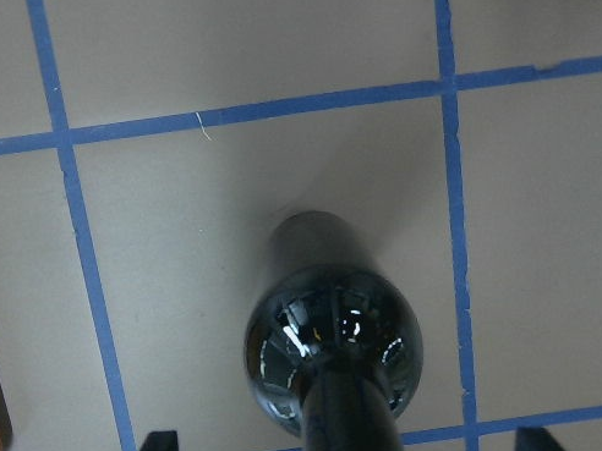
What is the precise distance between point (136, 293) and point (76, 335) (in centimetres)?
5.1

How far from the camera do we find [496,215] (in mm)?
370

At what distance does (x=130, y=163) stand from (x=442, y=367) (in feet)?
0.82

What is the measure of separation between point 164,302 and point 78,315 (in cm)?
5.8

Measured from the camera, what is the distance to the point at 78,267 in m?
0.37

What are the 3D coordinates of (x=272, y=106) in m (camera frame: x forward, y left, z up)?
(0.353, 0.018, 0.074)

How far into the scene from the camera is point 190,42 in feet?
1.13

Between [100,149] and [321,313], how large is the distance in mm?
213

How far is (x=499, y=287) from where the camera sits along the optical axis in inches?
14.94

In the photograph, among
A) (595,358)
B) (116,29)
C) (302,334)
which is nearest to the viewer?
(302,334)

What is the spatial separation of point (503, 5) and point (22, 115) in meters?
0.30

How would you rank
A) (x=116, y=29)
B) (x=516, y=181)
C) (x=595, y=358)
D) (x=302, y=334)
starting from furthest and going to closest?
(x=595, y=358) > (x=516, y=181) > (x=116, y=29) > (x=302, y=334)

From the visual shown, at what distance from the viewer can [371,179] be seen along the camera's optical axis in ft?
1.19

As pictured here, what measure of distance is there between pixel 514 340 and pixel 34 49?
361 mm

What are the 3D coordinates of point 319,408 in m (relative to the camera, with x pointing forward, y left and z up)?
(0.169, -0.006, -0.055)

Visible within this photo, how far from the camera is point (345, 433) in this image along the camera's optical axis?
150 mm

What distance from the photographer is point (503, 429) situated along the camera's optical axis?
0.40 m

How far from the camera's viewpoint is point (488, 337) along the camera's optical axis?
0.39 m

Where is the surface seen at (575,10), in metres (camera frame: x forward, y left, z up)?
(0.347, -0.167, 0.131)

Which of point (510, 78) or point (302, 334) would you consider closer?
point (302, 334)

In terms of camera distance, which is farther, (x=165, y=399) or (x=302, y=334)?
(x=165, y=399)

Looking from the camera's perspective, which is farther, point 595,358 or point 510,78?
point 595,358

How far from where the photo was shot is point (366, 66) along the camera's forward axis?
0.35 m
